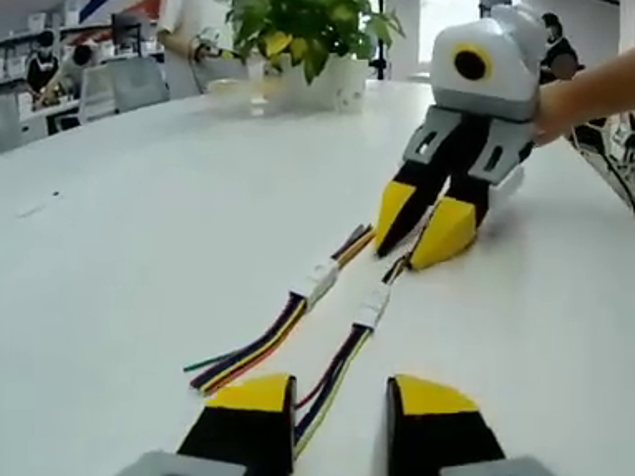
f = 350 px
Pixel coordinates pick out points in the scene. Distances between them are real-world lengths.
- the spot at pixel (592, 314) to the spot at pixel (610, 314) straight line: 14 mm
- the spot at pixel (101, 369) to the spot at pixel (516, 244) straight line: 258 mm
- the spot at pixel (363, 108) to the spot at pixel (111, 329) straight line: 734 mm
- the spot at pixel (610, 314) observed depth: 141 mm
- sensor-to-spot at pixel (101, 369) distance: 128 mm
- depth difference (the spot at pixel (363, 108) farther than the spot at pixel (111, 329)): 613 mm
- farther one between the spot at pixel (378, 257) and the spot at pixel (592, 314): the spot at pixel (378, 257)
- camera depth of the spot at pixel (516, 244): 216 mm
